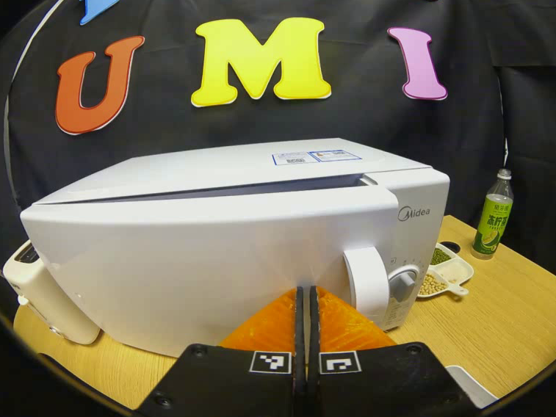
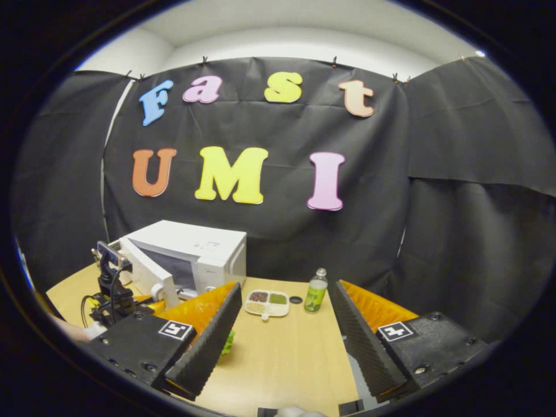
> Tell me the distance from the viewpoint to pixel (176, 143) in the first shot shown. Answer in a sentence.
Pixel (176, 143) in the first shot shown lies at roughly 506 millimetres from the camera.
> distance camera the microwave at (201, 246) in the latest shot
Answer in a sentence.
The photo places the microwave at (201, 246) in the latest shot at a depth of 546 millimetres.
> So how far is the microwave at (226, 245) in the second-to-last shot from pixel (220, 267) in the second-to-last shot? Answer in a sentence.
Going straight from the microwave at (226, 245) in the second-to-last shot to pixel (220, 267) in the second-to-last shot covers 19 millimetres.
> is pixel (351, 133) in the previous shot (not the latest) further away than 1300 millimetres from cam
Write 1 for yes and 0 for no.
0
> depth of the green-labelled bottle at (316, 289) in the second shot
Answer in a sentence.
The distance from the camera to the green-labelled bottle at (316, 289) in the second shot is 520 millimetres.
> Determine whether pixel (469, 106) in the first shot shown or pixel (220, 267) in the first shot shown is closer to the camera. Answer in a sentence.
Between pixel (220, 267) in the first shot shown and pixel (469, 106) in the first shot shown, the nearer to the camera turns out to be pixel (220, 267) in the first shot shown.
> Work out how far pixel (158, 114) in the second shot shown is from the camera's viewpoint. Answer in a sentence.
From the look of it, pixel (158, 114) in the second shot shown is 803 millimetres from the camera.
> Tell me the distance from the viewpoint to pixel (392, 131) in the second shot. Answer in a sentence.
The depth of pixel (392, 131) in the second shot is 743 millimetres.
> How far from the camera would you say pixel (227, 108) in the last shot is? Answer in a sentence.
From where the picture was taken, pixel (227, 108) in the last shot is about 811 millimetres away.
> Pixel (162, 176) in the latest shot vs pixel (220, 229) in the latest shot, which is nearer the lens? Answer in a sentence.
Between pixel (162, 176) in the latest shot and pixel (220, 229) in the latest shot, the lens is nearest to pixel (220, 229) in the latest shot.
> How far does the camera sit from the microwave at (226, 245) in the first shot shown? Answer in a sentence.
The range from the camera to the microwave at (226, 245) in the first shot shown is 130 millimetres.
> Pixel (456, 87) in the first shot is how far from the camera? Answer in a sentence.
Pixel (456, 87) in the first shot appears at a camera distance of 481 millimetres.
